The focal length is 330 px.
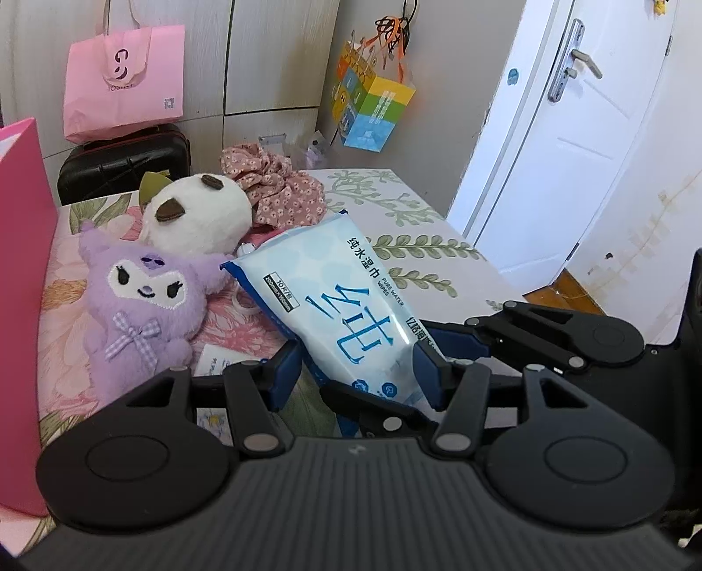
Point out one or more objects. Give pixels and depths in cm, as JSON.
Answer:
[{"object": "pink floral cloth", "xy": [281, 188], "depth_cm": 27.2}, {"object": "white plush", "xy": [197, 215], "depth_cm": 19.0}, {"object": "floral bed", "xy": [438, 245], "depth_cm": 31.9}, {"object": "purple plush", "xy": [140, 307], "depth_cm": 14.7}]

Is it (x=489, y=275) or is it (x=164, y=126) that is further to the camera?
(x=164, y=126)

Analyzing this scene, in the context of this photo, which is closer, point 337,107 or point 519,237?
point 337,107

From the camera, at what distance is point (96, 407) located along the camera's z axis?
13.4 centimetres

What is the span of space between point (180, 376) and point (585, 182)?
4.003ft

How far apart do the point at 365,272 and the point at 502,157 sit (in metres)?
0.625

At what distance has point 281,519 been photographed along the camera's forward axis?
1.58 inches

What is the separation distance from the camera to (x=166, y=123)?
65.0 cm

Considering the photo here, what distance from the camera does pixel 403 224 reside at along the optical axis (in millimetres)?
332

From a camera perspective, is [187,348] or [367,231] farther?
[367,231]

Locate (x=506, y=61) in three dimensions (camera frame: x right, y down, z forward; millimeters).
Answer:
(284, -391, 471)

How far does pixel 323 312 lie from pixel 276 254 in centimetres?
3.7

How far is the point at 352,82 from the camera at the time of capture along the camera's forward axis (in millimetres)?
710

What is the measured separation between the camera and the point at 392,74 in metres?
0.669

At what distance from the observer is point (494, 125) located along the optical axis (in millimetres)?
570

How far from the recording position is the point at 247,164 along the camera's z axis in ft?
0.828

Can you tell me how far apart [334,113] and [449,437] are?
88.4 centimetres

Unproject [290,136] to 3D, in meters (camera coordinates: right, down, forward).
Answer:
(-0.226, -0.474, 1.078)
